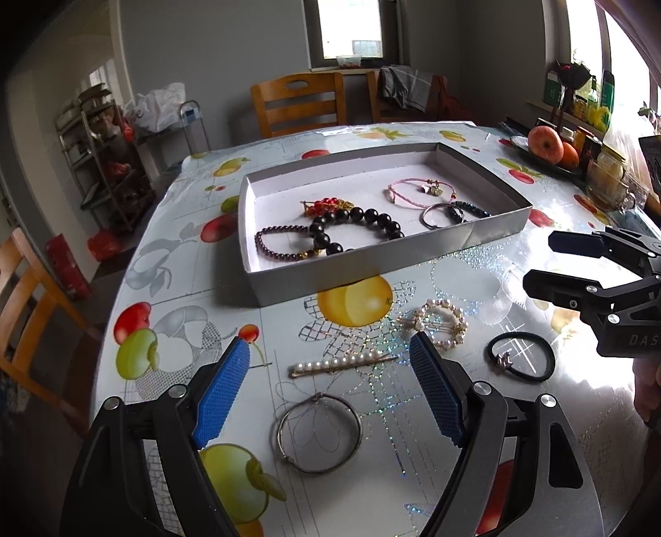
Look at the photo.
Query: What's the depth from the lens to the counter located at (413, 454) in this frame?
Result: 110 millimeters
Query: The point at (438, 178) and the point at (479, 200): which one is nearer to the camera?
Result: The point at (479, 200)
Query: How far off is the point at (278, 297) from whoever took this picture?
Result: 188 millimeters
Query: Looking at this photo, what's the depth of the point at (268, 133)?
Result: 984 millimeters
